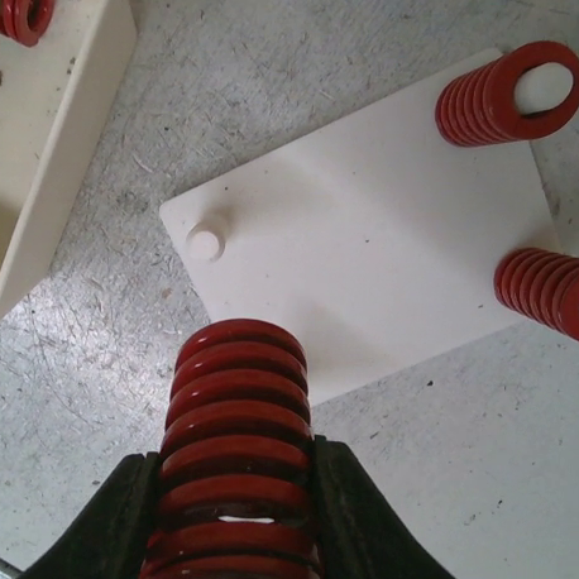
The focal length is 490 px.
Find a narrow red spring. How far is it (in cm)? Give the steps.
Location: (478, 113)
Endpoints: (493, 62), (530, 139)
Size in the image = sqrt((530 - 493)^2 + (139 - 62)^2) = 85 px
Physical size: about 2.9 cm
Distance from the camera = focal length * physical size / size in the image = 490 * 2.9 / 85 = 16.7 cm
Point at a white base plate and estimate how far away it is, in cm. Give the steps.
Location: (371, 228)
Endpoints: (217, 321), (537, 169)
Size in the image = sqrt((537 - 217)^2 + (321 - 169)^2) = 354 px
Physical size: about 16.4 cm
Distance from the camera = focal length * physical size / size in the image = 490 * 16.4 / 354 = 22.7 cm
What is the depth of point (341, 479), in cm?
7.5
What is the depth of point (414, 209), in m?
0.23
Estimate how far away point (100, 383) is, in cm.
26.1
